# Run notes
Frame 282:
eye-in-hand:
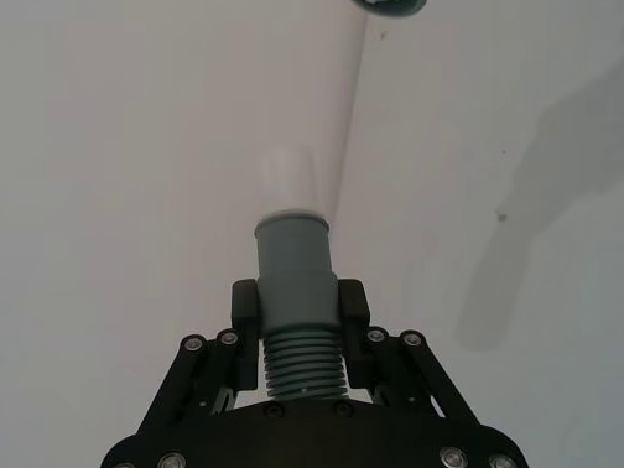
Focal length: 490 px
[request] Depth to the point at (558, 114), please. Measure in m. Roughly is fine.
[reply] 0.29
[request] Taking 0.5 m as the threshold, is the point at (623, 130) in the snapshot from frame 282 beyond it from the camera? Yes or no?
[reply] No.
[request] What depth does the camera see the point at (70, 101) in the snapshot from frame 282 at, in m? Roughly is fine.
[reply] 0.38
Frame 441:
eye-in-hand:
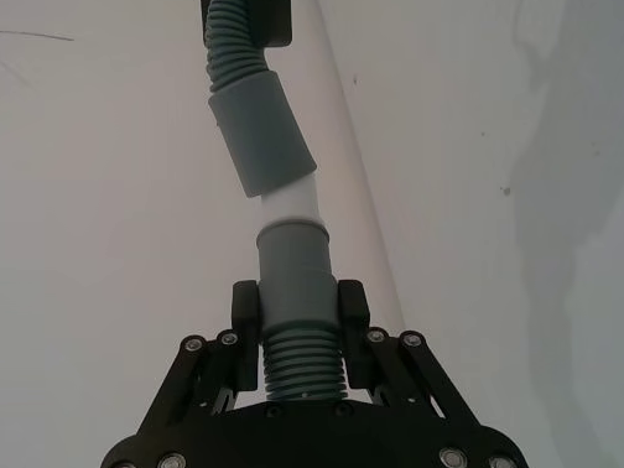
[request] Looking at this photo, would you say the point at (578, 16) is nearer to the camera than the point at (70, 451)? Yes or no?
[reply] Yes.
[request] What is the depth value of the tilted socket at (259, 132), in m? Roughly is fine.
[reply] 0.18
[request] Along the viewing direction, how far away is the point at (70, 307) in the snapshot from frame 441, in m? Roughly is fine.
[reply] 0.48
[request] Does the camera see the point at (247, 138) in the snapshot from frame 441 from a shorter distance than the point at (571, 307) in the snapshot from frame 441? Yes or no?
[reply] Yes.
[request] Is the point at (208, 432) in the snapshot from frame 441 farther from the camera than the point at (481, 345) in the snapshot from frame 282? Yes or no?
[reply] No.
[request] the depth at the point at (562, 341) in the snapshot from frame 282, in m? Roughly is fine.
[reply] 0.22
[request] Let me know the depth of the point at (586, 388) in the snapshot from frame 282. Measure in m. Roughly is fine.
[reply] 0.20
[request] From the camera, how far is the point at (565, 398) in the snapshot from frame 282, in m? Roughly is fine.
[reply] 0.21
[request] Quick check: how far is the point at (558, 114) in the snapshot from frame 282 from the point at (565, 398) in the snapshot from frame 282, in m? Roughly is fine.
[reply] 0.16
